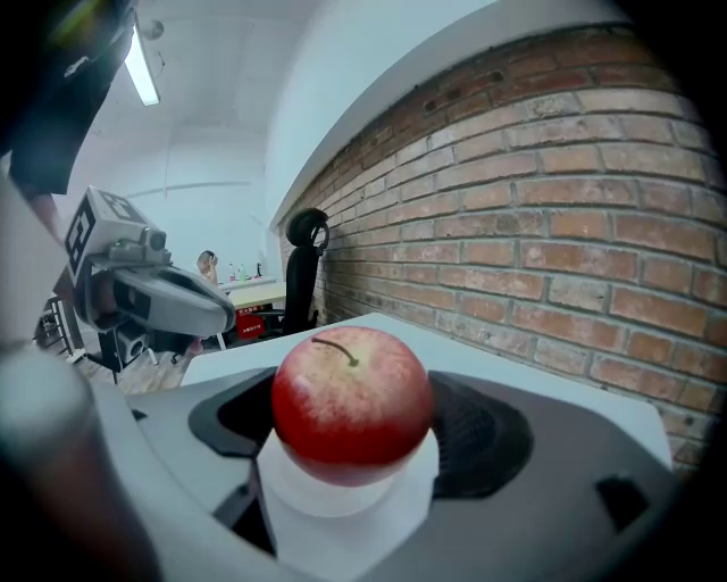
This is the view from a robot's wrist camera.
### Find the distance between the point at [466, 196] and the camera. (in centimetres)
32 centimetres

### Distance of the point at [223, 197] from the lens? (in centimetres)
167 centimetres

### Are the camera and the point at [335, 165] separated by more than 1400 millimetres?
no

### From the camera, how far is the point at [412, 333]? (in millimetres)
460 millimetres

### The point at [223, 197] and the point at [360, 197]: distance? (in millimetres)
2160 millimetres

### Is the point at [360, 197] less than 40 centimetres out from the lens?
no

